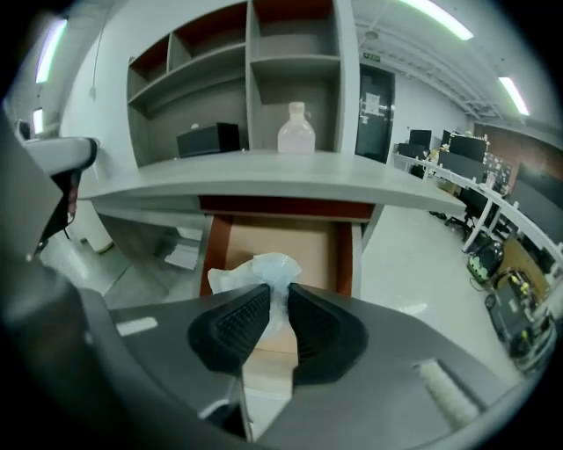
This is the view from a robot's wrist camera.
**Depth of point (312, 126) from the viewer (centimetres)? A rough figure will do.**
Approximately 40 cm.

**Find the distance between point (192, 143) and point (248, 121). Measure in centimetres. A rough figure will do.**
Approximately 22 cm.

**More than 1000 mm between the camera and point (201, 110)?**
No.

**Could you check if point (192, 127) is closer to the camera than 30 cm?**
No.

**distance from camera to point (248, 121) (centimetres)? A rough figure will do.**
Approximately 32 cm.

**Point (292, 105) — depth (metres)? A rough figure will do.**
Approximately 0.22 m.

